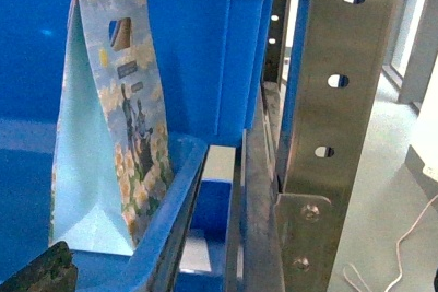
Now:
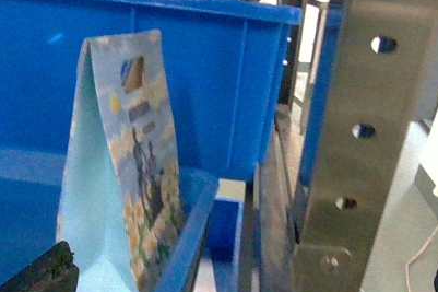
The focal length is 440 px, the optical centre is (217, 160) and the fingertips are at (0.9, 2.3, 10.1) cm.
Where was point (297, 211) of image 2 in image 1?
[280, 165]
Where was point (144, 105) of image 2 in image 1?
[131, 64]
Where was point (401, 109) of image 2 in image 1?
[372, 60]
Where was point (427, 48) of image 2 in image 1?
out of view
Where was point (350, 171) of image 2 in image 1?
[326, 120]
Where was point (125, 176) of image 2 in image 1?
[115, 127]
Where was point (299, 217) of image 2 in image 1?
[282, 170]
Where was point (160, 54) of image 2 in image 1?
[146, 18]
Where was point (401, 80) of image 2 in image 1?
[370, 31]
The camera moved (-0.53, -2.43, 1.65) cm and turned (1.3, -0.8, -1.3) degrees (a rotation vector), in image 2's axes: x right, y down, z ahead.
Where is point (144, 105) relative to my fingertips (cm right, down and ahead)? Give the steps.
Match in image 1: (131, 64)
Lens distortion: small
Without the rotation = (131, 64) rotated by (-1.3, 0.8, 1.3) degrees = (140, 73)
Parallax in y = 73 - 105 = -32 px
Pixels from centre = 73 - 160 = -87 px
Depth = (focal length · move down - pixels from centre · move ahead) / parallax = (440 · (-2.43) - (-87) · 1.65) / (-32) = (-1069.2 - (-143.55)) / (-32) = -925.65 / (-32) = 28.9 cm
Right of the camera = (x - centre x) · depth / focal length = (144 - 217) · 28.9 / 440 = -4.8 cm
Down from the camera = (y - centre y) · depth / focal length = (105 - 160) · 28.9 / 440 = -3.6 cm
From the fingertips = (right, down, depth) - fingertips = (-4.8, -3.6, 28.9) - (0.9, 2.3, 10.1) = (-5.7, -5.9, 18.8) cm
Between the fingers? no
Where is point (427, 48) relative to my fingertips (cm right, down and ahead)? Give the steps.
Match in image 1: out of view, so can't triangulate
Depth by eye ≈ 22.3 cm
Right of the camera = (x - centre x) · depth / focal length = (427 - 217) · 22.3 / 440 = 10.6 cm
Down from the camera = (y - centre y) · depth / focal length = (48 - 160) · 22.3 / 440 = -5.7 cm
From the fingertips = (right, down, depth) - fingertips = (10.6, -5.7, 22.3) - (0.9, 2.3, 10.1) = (9.7, -8.0, 12.2) cm
Between the fingers? no
